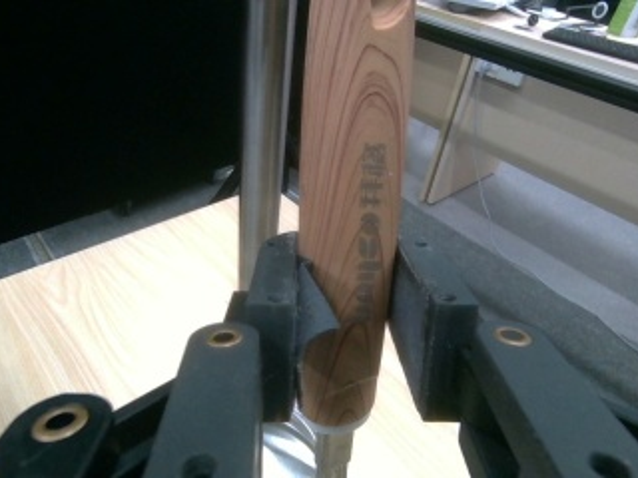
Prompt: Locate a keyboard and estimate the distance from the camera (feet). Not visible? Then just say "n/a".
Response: <627, 50>, 4.0 feet

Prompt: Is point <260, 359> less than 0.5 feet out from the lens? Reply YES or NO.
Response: YES

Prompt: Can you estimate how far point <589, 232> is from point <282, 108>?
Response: 6.1 feet

